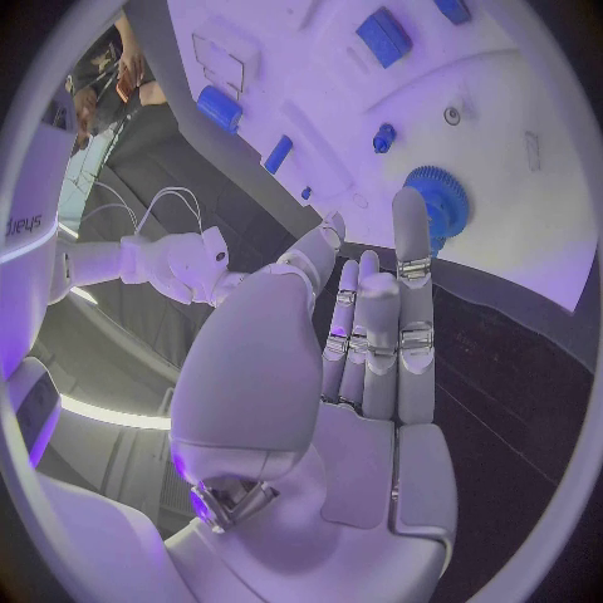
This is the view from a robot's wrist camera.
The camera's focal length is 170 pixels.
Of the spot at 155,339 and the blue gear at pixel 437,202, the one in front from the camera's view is the blue gear at pixel 437,202.
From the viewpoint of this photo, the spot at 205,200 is 108.4 centimeters away.
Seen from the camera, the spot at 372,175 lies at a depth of 14.1 centimeters.
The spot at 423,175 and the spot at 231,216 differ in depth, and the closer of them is the spot at 423,175.
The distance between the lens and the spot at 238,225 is 103.7 centimeters.
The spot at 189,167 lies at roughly 100.9 centimeters from the camera.
